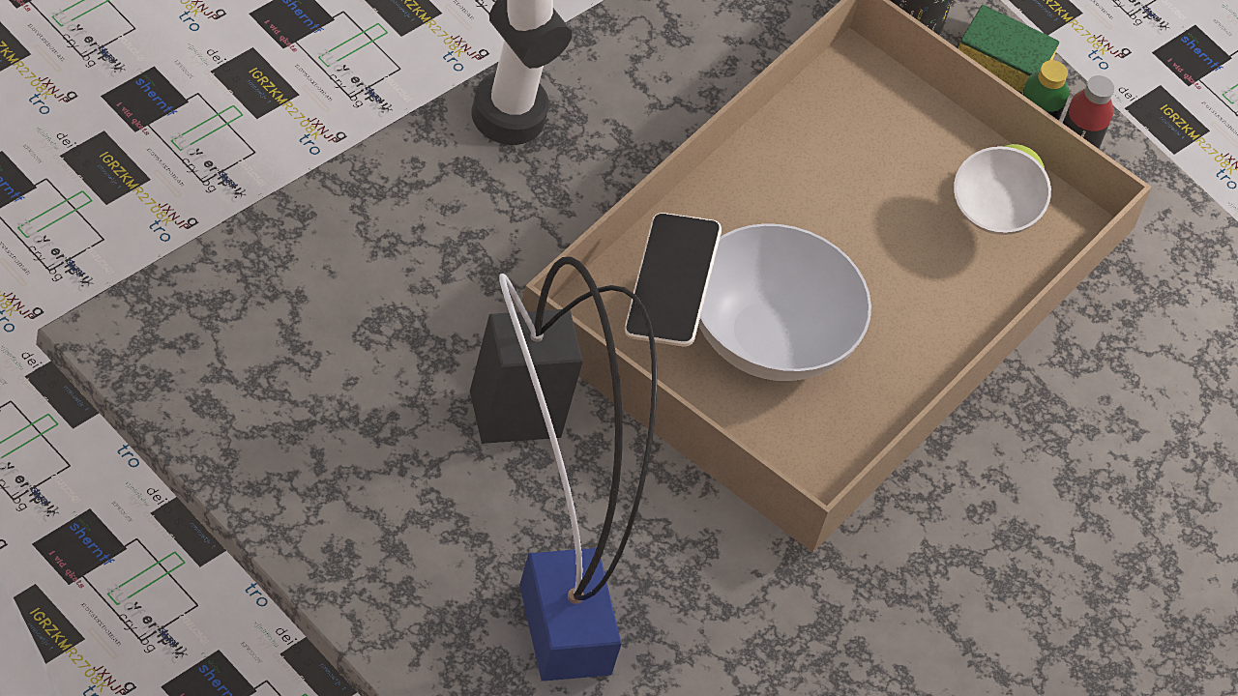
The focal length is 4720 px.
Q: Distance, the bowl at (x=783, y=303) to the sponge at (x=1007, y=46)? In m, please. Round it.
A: 0.4 m
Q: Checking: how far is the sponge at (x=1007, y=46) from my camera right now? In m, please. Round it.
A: 5.3 m
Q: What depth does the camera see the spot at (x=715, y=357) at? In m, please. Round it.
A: 5.0 m
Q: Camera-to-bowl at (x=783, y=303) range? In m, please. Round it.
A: 5.0 m
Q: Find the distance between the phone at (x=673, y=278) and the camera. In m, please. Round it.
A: 4.9 m
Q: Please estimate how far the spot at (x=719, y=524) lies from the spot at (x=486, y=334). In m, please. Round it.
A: 0.3 m
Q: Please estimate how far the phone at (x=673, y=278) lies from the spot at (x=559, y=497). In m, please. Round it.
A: 0.3 m
